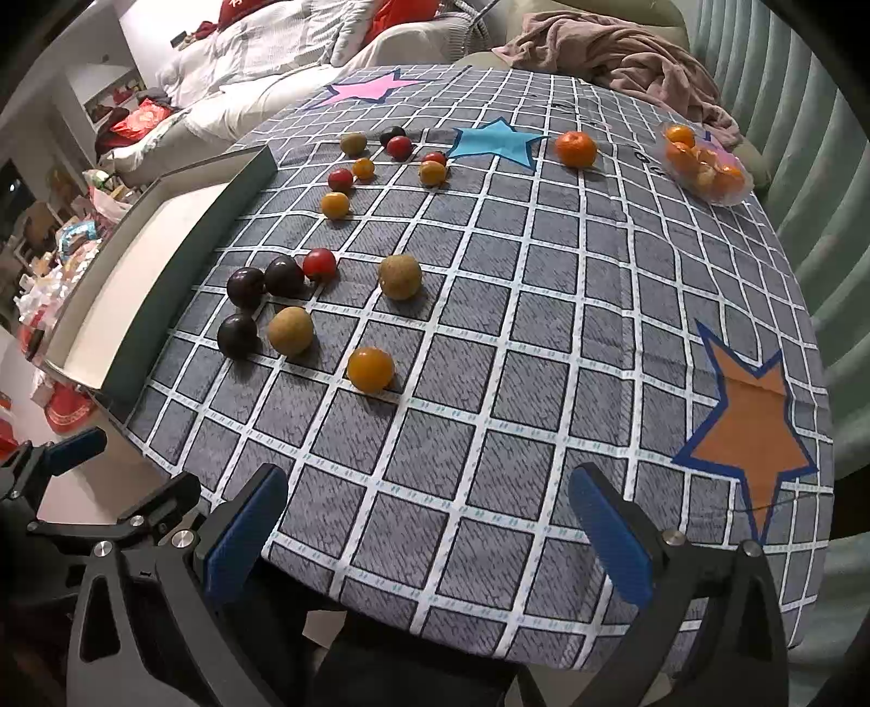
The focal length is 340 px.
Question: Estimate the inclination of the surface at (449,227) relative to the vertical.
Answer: 90°.

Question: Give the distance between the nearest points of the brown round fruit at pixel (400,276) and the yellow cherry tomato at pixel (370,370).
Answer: 39 mm.

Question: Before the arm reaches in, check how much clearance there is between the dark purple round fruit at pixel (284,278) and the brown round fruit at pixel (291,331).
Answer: 31 mm.

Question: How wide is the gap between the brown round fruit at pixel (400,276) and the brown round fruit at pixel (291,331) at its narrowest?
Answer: 42 mm.

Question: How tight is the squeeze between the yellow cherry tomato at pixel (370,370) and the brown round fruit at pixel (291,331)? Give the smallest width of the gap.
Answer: 31 mm.

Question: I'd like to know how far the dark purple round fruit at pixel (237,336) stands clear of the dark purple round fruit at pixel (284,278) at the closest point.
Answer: 25 mm.

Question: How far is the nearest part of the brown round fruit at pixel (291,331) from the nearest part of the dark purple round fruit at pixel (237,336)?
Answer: 17 mm.

